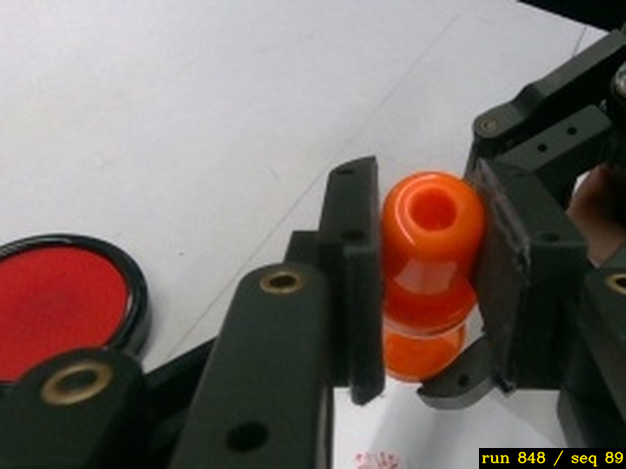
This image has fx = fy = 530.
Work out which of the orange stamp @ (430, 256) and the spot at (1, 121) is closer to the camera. The orange stamp @ (430, 256) is nearer.
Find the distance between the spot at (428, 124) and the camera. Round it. It's roughly 31 cm from the lens.
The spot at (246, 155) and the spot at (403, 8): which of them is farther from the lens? Farther: the spot at (403, 8)
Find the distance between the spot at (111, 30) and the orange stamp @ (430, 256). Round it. Around 31 cm, point to point.
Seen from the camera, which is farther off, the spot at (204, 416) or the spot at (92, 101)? My answer is the spot at (92, 101).
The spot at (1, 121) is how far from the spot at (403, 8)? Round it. Roughly 27 cm.
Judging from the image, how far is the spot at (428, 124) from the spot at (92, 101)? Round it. 18 cm
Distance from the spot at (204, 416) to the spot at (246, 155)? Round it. roughly 23 cm
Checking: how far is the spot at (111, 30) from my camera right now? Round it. Roughly 34 cm from the viewpoint.
